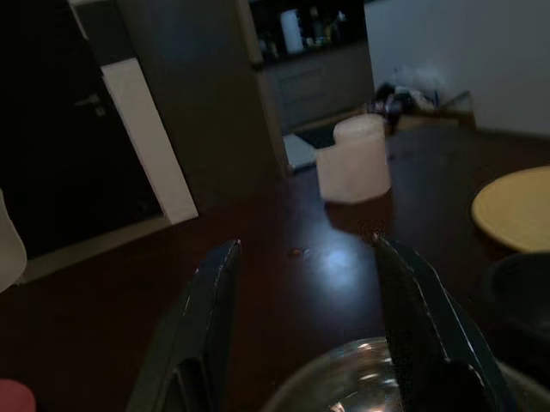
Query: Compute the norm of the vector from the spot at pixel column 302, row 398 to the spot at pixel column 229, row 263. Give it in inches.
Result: about 6.8 inches
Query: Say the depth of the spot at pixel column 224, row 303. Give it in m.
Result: about 0.083 metres
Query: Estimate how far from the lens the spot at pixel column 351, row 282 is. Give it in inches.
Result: about 15.1 inches
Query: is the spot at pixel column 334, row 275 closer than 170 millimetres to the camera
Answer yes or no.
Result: no
